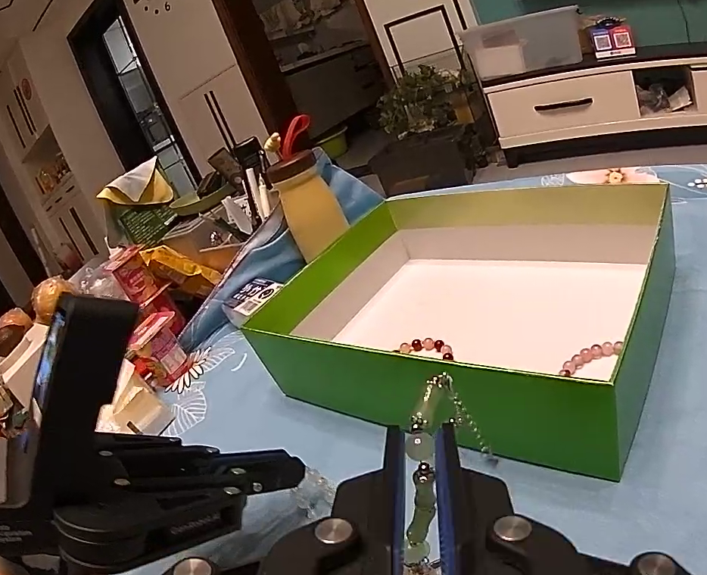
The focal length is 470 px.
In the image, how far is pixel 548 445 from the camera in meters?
0.206

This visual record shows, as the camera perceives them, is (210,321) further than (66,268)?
No

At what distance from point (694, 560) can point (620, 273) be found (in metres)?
0.237

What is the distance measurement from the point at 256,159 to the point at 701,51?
166.3 centimetres

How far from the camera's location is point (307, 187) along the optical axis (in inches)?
21.18

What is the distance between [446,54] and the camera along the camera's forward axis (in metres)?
1.964

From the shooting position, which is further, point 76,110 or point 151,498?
point 76,110

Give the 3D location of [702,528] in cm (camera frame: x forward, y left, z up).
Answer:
(14.6, -15.5, -10.9)

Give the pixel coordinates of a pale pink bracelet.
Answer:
[590,354]

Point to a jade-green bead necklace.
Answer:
[422,498]

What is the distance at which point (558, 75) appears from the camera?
1521 mm

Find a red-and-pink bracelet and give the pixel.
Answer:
(426, 345)

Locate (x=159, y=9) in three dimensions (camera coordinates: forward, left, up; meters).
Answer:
(2.549, 1.376, 1.869)

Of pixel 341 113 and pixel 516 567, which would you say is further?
pixel 341 113

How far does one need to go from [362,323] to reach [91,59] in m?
4.253

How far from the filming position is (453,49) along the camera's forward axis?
1.938m

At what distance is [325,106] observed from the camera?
3.372 m

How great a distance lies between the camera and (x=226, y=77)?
2.631 metres

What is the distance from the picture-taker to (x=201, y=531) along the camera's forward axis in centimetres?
16.4

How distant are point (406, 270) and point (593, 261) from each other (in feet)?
0.622

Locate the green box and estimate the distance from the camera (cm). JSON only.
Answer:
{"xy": [543, 418], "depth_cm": 19.6}
